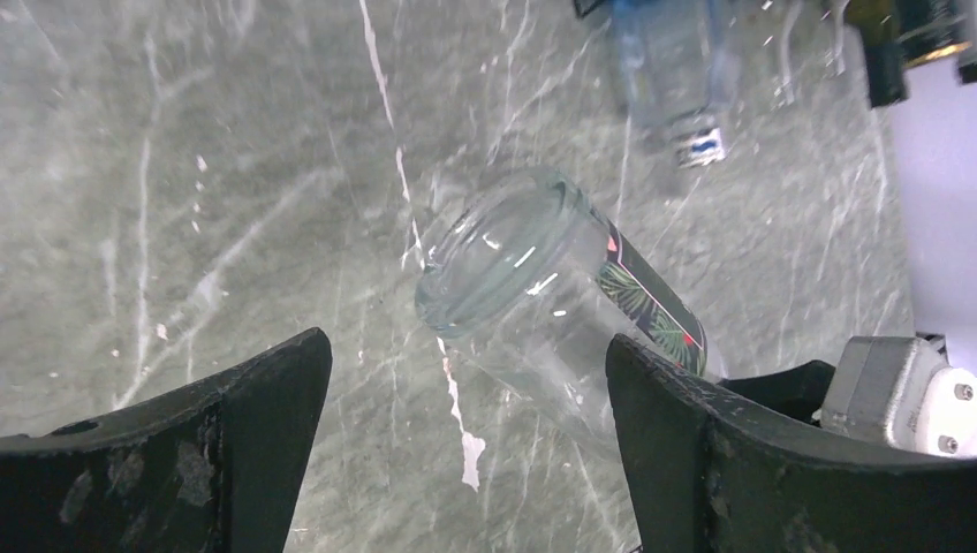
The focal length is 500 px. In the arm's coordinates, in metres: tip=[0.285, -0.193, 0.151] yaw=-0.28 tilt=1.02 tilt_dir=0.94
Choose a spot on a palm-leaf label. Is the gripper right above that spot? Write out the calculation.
Palm-leaf label: at (648, 309)
Where the gripper would land: (348, 319)
Offset right in the picture ≈ 0.095 m
Offset up in the picture ≈ 0.009 m
Picture right, in the arm's axes = (cos(yaw), sin(yaw)) = (cos(-0.28), sin(-0.28)) = (0.961, -0.276)
Picture up, in the arm's axes = (-sin(yaw), cos(yaw)) = (0.276, 0.961)
Move = offset right * picture right + offset up * picture up = 0.095 * (0.961, -0.276) + 0.009 * (0.276, 0.961) = (0.094, -0.018) m
Target = tip + move = (0.285, -0.193) + (0.094, -0.018) = (0.379, -0.211) m
Distance to move = sqrt(0.094^2 + (-0.018)^2) = 0.096 m
Lined up (within 0.02 m)? 0.096 >= 0.02, so no
